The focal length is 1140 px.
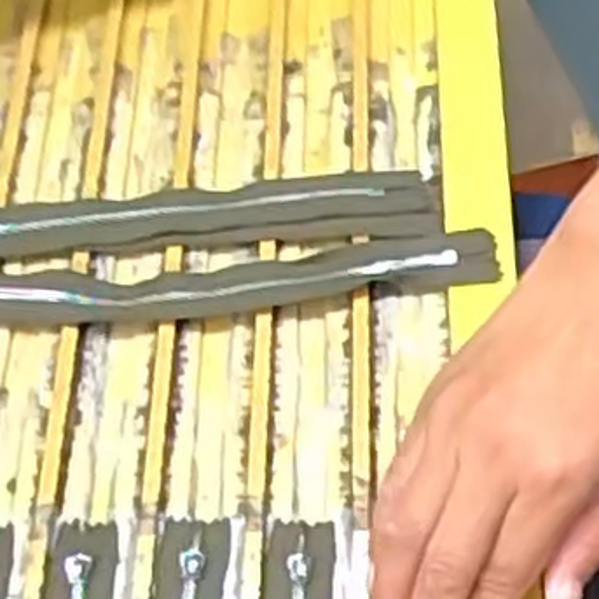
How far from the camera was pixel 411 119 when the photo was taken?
55.6cm

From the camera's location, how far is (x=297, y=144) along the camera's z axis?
1.792 ft

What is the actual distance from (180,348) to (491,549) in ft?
0.56

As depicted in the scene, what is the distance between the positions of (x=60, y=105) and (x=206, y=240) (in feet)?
0.38

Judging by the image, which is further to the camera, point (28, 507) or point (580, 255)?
point (28, 507)

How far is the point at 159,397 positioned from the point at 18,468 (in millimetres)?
63

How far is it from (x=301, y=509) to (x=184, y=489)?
4.8cm

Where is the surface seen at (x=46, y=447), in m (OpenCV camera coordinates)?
(-0.102, 0.061, 0.467)

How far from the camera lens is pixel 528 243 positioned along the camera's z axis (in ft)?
1.68

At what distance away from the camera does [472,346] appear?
1.352 feet

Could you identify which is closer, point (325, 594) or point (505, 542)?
point (505, 542)

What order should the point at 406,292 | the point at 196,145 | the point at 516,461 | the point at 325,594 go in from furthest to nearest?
the point at 196,145 > the point at 406,292 > the point at 325,594 > the point at 516,461

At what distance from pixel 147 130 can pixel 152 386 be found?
0.14 m

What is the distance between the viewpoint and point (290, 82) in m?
0.57

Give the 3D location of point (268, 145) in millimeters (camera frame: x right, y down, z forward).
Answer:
(-14, -72, 548)

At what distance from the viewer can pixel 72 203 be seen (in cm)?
52.8

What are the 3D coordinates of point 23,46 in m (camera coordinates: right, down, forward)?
(-0.138, -0.126, 0.596)

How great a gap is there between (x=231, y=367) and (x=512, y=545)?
0.509ft

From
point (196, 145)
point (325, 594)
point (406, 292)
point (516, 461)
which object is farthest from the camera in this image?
point (196, 145)

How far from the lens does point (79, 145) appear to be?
0.56 meters

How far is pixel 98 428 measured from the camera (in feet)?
1.54

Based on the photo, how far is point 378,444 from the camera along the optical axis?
0.46 metres
